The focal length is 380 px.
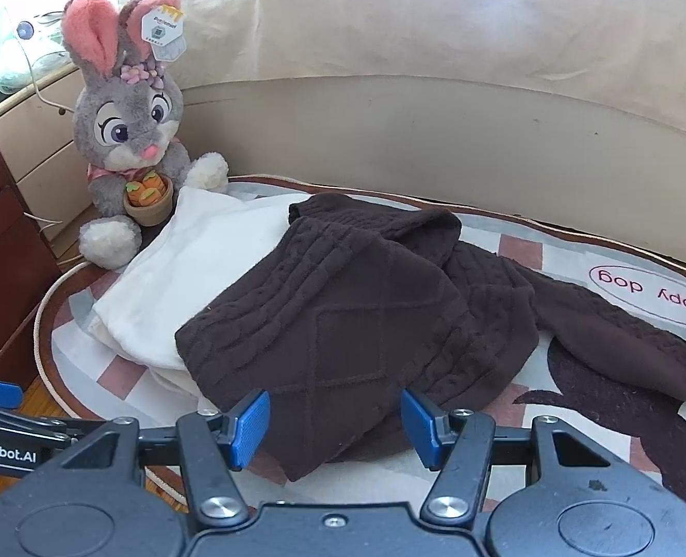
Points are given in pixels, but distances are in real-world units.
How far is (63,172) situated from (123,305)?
0.468 m

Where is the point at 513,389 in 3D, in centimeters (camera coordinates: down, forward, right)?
(9.6, 31.5, 15.4)

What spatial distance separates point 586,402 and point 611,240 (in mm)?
347

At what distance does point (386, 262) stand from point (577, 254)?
0.323m

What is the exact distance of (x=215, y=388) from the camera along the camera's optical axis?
0.286m

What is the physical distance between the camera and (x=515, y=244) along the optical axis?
1.679 ft

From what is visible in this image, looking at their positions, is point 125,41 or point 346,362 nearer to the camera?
point 346,362

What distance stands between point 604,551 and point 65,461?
0.334 feet

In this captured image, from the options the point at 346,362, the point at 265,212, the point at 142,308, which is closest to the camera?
the point at 346,362

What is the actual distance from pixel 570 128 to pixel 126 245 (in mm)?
700

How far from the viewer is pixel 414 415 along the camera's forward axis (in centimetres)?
10.8

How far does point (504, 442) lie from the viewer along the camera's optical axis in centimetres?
8.4

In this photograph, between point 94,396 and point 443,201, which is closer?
point 94,396

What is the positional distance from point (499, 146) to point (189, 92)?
57.0 cm

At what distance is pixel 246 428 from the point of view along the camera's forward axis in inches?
3.77

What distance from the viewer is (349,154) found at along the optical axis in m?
0.635

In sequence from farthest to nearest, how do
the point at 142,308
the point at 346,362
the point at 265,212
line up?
the point at 265,212 > the point at 142,308 > the point at 346,362

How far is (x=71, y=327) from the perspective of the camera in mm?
465

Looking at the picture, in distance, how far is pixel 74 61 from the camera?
399mm

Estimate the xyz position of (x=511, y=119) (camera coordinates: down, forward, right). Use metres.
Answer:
(-0.228, 0.484, 0.238)

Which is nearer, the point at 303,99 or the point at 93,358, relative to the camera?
the point at 93,358

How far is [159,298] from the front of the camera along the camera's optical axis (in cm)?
40.3

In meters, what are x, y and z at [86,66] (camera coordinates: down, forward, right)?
(-0.323, 0.419, -0.371)
